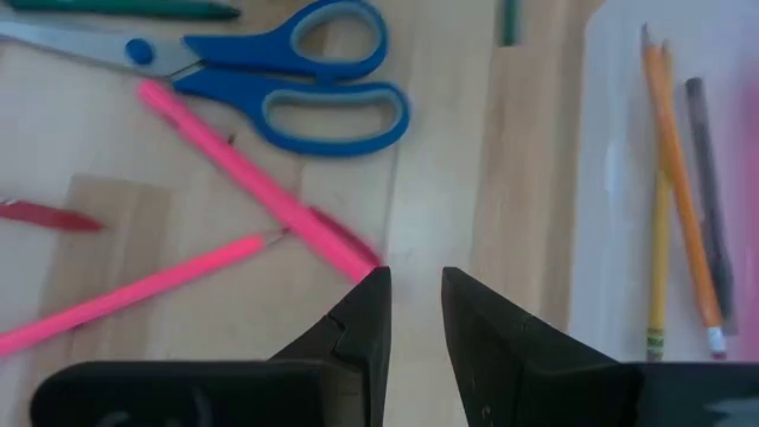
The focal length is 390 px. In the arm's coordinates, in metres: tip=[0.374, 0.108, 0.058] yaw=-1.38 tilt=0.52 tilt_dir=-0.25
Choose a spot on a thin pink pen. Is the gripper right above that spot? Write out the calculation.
Thin pink pen: at (297, 217)
Going straight down, the gripper lands at: (366, 271)
Error right in the image ≈ -0.032 m
Error up in the image ≈ 0.023 m
Image right, in the arm's axes = (cos(yaw), sin(yaw)) = (cos(-1.38), sin(-1.38)) = (0.190, -0.982)
Image up, in the arm's axes = (-sin(yaw), cos(yaw)) = (0.982, 0.190)
Move = error right × image right + error up × image up = -0.032 × (0.190, -0.982) + 0.023 × (0.982, 0.190) = (0.017, 0.036) m
Target = tip + move = (0.374, 0.108) + (0.017, 0.036) = (0.391, 0.144) m
Length of the move = √(0.017² + 0.036²) = 0.040 m
Lined up (within 0.02 m)? 0.040 ≥ 0.02, so no
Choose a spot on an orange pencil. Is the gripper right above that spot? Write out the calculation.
Orange pencil: at (657, 70)
Going straight down, the gripper lands at: (366, 271)
Error right in the image ≈ 0.177 m
Error up in the image ≈ 0.118 m
Image right, in the arm's axes = (cos(yaw), sin(yaw)) = (cos(-1.38), sin(-1.38)) = (0.190, -0.982)
Image up, in the arm's axes = (-sin(yaw), cos(yaw)) = (0.982, 0.190)
Move = error right × image right + error up × image up = 0.177 × (0.190, -0.982) + 0.118 × (0.982, 0.190) = (0.150, -0.151) m
Target = tip + move = (0.374, 0.108) + (0.150, -0.151) = (0.524, -0.043) m
Length of the move = √(0.150² + (-0.151)²) = 0.213 m
Lined up (within 0.02 m)? 0.213 ≥ 0.02, so no
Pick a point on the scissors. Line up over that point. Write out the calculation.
Scissors: at (204, 63)
Going straight down, the gripper lands at: (366, 271)
Error right in the image ≈ -0.074 m
Error up in the image ≈ 0.089 m
Image right, in the arm's axes = (cos(yaw), sin(yaw)) = (cos(-1.38), sin(-1.38)) = (0.190, -0.982)
Image up, in the arm's axes = (-sin(yaw), cos(yaw)) = (0.982, 0.190)
Move = error right × image right + error up × image up = -0.074 × (0.190, -0.982) + 0.089 × (0.982, 0.190) = (0.073, 0.090) m
Target = tip + move = (0.374, 0.108) + (0.073, 0.090) = (0.447, 0.198) m
Length of the move = √(0.073² + 0.090²) = 0.116 m
Lined up before moving (within 0.02 m)? 0.116 ≥ 0.02, so no
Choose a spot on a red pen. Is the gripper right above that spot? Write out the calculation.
Red pen: at (21, 211)
Going straight down, the gripper lands at: (366, 271)
Error right in the image ≈ -0.134 m
Error up in the image ≈ 0.023 m
Image right, in the arm's axes = (cos(yaw), sin(yaw)) = (cos(-1.38), sin(-1.38)) = (0.190, -0.982)
Image up, in the arm's axes = (-sin(yaw), cos(yaw)) = (0.982, 0.190)
Move = error right × image right + error up × image up = -0.134 × (0.190, -0.982) + 0.023 × (0.982, 0.190) = (-0.003, 0.136) m
Target = tip + move = (0.374, 0.108) + (-0.003, 0.136) = (0.371, 0.244) m
Length of the move = √((-0.003)² + 0.136²) = 0.136 m
Lined up (within 0.02 m)? 0.136 ≥ 0.02, so no
